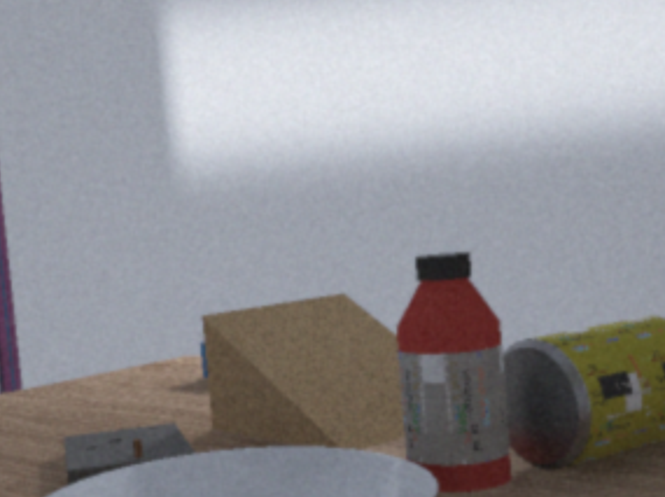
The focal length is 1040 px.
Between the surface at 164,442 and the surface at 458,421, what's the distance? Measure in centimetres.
21.9
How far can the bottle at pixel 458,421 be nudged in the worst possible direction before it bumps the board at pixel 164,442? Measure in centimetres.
13.5
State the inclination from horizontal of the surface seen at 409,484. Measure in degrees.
30
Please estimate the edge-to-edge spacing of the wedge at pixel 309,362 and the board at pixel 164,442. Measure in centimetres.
3.6
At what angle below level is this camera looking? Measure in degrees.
2
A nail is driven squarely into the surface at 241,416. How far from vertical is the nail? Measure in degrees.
90
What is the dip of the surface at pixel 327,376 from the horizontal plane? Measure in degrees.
30
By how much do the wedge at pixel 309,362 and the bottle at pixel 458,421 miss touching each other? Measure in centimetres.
7.0
